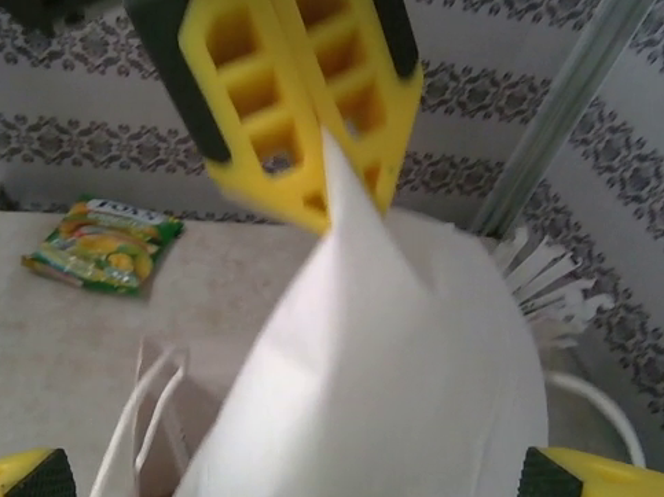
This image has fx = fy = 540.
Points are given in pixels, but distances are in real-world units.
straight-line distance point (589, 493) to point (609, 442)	65 centimetres
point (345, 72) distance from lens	12 centimetres
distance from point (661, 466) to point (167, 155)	69 centimetres
